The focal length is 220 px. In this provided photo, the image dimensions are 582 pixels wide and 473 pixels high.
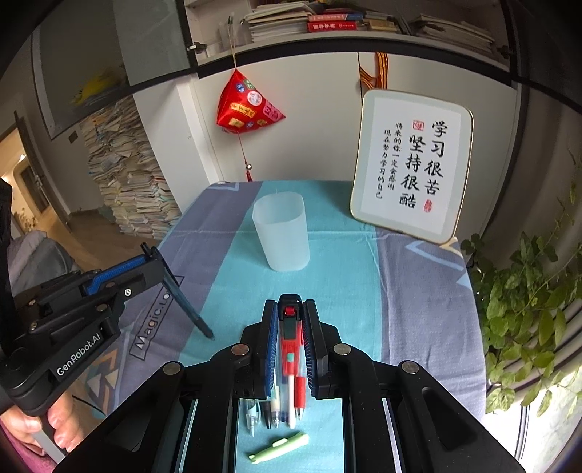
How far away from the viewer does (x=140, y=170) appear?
0.938 meters

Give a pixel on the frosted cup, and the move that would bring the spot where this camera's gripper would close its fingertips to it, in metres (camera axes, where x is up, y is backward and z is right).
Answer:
(282,233), offset (0.056, -0.151, -0.010)

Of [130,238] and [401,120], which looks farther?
[130,238]

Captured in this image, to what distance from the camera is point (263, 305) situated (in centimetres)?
30.1

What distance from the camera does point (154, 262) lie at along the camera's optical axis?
0.472 feet

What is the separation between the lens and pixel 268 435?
17.9 centimetres

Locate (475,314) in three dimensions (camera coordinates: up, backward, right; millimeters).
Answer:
(-93, -225, 264)

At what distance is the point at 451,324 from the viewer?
228 mm

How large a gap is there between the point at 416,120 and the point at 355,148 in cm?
35.8

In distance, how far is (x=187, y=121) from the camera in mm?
604

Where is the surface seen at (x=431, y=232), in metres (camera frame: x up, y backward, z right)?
(0.027, -0.321, 0.238)

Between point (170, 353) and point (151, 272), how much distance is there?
188 mm

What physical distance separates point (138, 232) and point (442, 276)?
1745 millimetres

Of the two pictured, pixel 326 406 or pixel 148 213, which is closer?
pixel 326 406

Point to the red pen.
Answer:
[291,328]

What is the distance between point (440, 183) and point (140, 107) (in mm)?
944

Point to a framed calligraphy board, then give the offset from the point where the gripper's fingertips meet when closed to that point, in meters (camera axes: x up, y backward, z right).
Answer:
[411,167], offset (0.167, -0.178, 0.196)

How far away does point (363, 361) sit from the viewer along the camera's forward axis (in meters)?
0.070

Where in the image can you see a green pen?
(280, 446)

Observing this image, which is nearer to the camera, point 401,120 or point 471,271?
point 401,120

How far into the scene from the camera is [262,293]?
0.316 m
